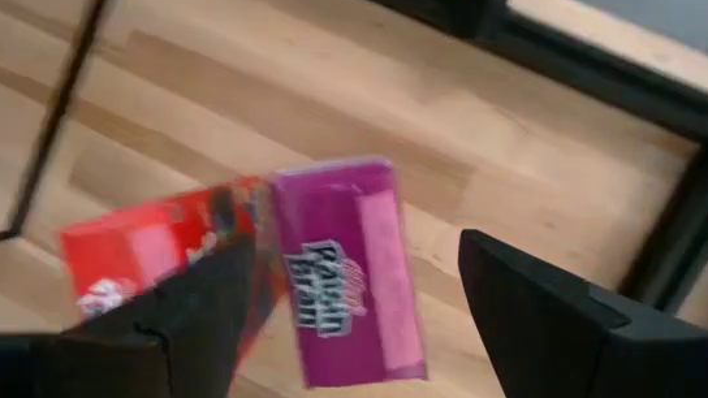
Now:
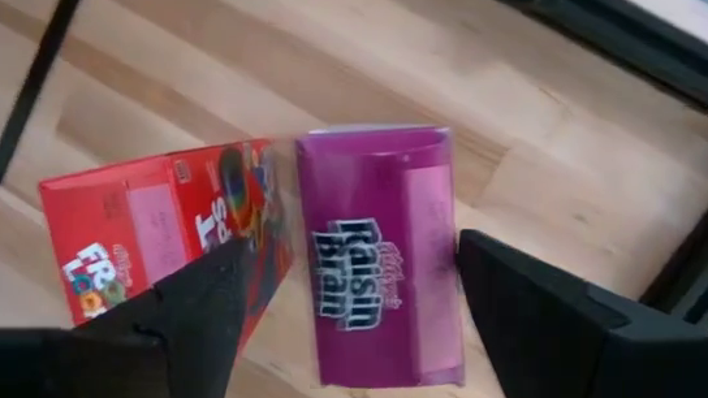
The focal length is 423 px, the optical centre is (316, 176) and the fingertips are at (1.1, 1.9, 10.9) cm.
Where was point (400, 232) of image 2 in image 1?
[360, 250]
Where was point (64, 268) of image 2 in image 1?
[80, 302]
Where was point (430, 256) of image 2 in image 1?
[386, 270]
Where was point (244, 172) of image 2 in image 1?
[234, 208]
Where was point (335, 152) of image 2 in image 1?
[300, 187]
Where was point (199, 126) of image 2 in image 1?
[195, 169]
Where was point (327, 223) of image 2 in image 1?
[296, 246]
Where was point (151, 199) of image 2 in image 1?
[152, 238]
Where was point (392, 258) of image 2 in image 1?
[353, 272]
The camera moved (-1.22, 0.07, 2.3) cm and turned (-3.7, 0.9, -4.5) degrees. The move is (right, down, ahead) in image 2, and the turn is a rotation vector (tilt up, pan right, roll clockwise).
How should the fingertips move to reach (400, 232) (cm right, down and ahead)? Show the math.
Same point in image 1: (360, 250)
Lens distortion: small
With the camera's turn undone = (360, 250) rotated by (3.7, -0.9, 4.5) degrees = (348, 225)
Disparity in x = 348 - 400 = -52 px
Pixels from centre = 348 - 316 = 32 px
Depth = (focal length · move right - pixels from centre · move ahead) / disparity = (423 · (-1.22) - 32 · 2.3) / (-52) = (-516.06 - 73.6) / (-52) = -589.66 / (-52) = 11.3 cm
Right of the camera = (x - centre x) · depth / focal length = (400 - 316) · 11.3 / 423 = 2.2 cm
Down from the camera = (y - centre y) · depth / focal length = (232 - 176) · 11.3 / 423 = 1.5 cm
From the fingertips = (right, down, depth) - fingertips = (2.2, 1.5, 11.3) - (1.1, 1.9, 10.9) = (1.1, -0.4, 0.4) cm
If I closed now, would that point be between the fingertips? yes
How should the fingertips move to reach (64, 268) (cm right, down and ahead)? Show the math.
Same point in image 1: (80, 302)
Lens distortion: small
With the camera's turn undone = (80, 302) rotated by (3.7, -0.9, 4.5) degrees = (67, 255)
Disparity in y = 255 - 268 = -13 px
Pixels from centre = 255 - 176 = 79 px
Depth = (focal length · move down - pixels from centre · move ahead) / disparity = (423 · 0.07 - 79 · 2.3) / (-13) = (29.61 - 181.7) / (-13) = -152.09 / (-13) = 11.7 cm
Right of the camera = (x - centre x) · depth / focal length = (64 - 316) · 11.7 / 423 = -7.0 cm
Down from the camera = (y - centre y) · depth / focal length = (268 - 176) · 11.7 / 423 = 2.5 cm
From the fingertips = (right, down, depth) - fingertips = (-7.0, 2.5, 11.7) - (1.1, 1.9, 10.9) = (-8.1, 0.6, 0.8) cm
If I closed now, would that point be between the fingertips? no
